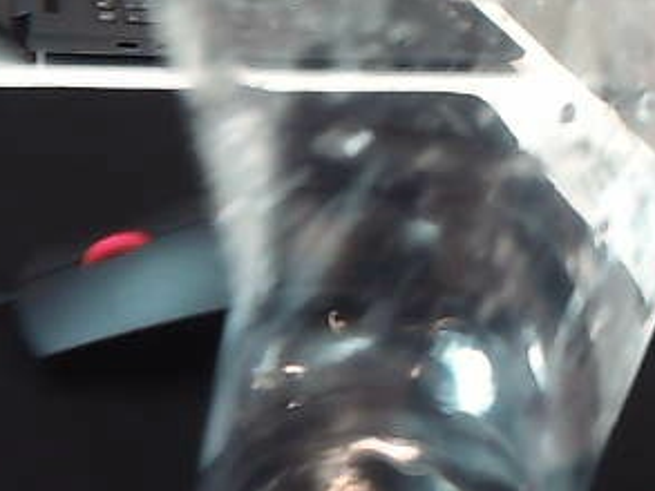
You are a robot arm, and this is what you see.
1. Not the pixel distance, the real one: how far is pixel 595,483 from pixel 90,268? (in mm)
~131 mm
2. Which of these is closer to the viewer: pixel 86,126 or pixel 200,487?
pixel 200,487
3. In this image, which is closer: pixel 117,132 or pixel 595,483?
pixel 595,483
